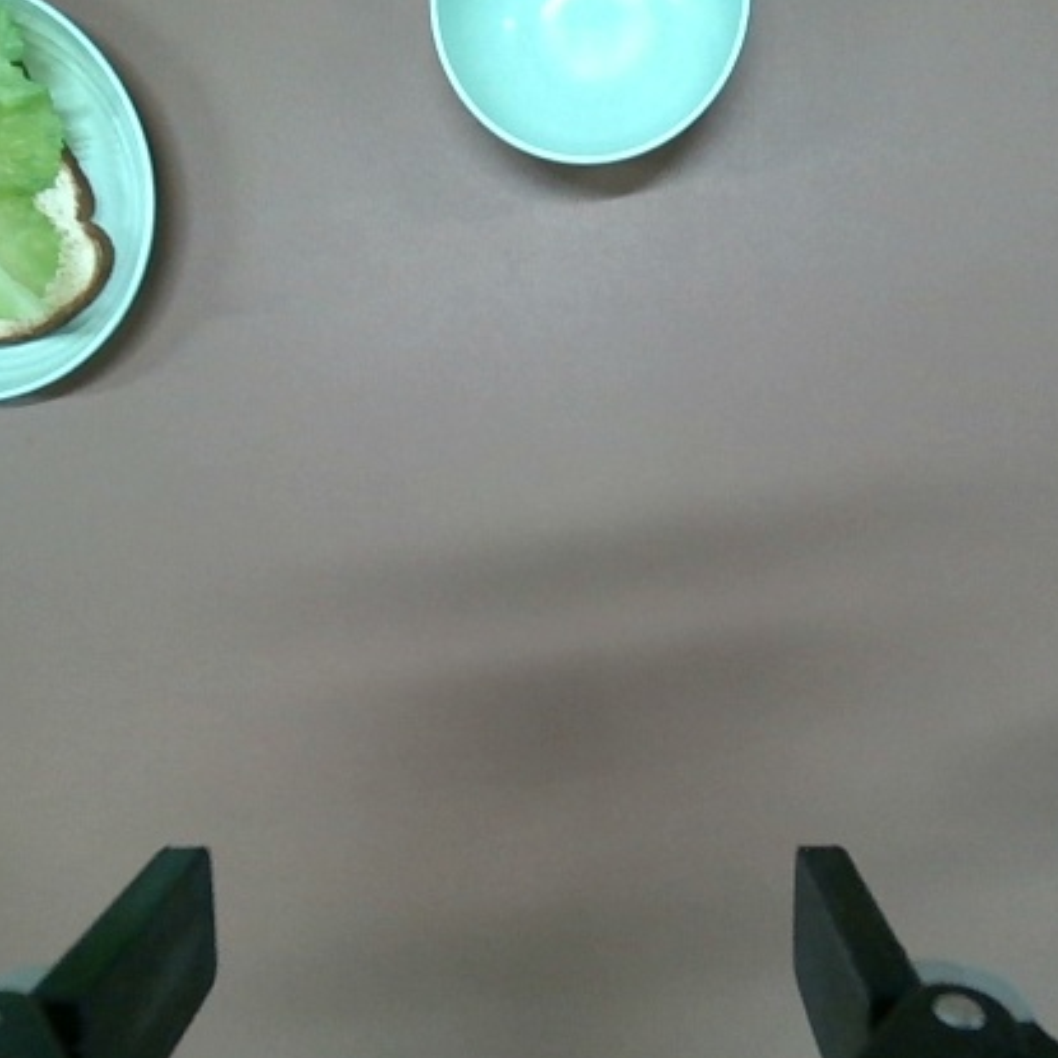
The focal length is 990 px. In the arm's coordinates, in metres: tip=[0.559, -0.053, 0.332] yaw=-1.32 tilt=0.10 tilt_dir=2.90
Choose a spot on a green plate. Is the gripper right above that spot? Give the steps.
Green plate: pixel (136, 126)
Spot straight below the gripper: (580, 500)
Error right in the picture ≈ -0.200 m
Error up in the picture ≈ 0.182 m
Picture right, in the arm's axes = (cos(yaw), sin(yaw)) = (cos(-1.32), sin(-1.32)) = (0.248, -0.969)
Picture up, in the arm's axes = (-sin(yaw), cos(yaw)) = (0.969, 0.248)
Move = error right · picture right + error up · picture up = -0.200 · (0.248, -0.969) + 0.182 · (0.969, 0.248) = (0.127, 0.239) m
Goal = tip + move = (0.559, -0.053) + (0.127, 0.239) = (0.686, 0.186) m
Length of the move = √(0.127² + 0.239²) = 0.271 m
Lined up (within 0.02 m)? 0.271 ≥ 0.02, so no
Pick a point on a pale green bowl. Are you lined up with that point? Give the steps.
Pale green bowl: pixel (587, 11)
Spot straight below the gripper: (580, 500)
Error right in the picture ≈ 0.008 m
Error up in the picture ≈ 0.229 m
Picture right, in the arm's axes = (cos(yaw), sin(yaw)) = (cos(-1.32), sin(-1.32)) = (0.248, -0.969)
Picture up, in the arm's axes = (-sin(yaw), cos(yaw)) = (0.969, 0.248)
Move = error right · picture right + error up · picture up = 0.008 · (0.248, -0.969) + 0.229 · (0.969, 0.248) = (0.224, 0.049) m
Goal = tip + move = (0.559, -0.053) + (0.224, 0.049) = (0.783, -0.004) m
Length of the move = √(0.224² + 0.049²) = 0.229 m
Lined up (within 0.02 m)? 0.229 ≥ 0.02, so no
